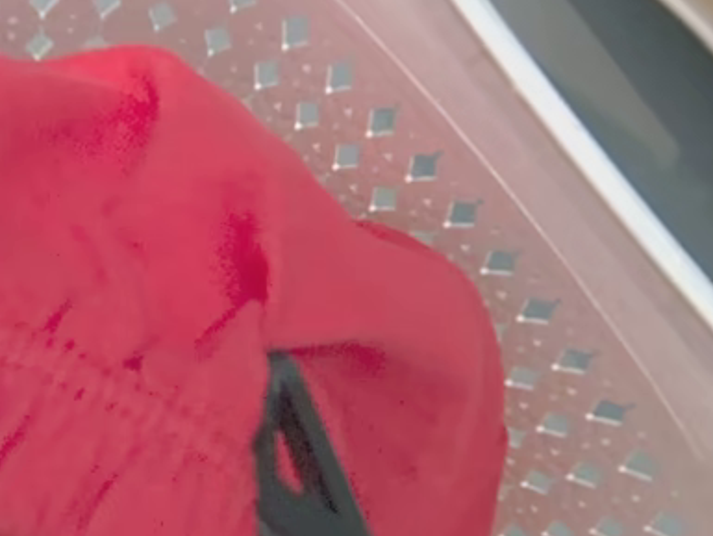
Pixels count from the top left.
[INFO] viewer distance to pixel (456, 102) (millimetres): 170
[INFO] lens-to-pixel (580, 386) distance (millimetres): 180
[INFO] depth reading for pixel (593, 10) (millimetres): 378
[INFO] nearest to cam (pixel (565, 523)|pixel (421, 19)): pixel (421, 19)
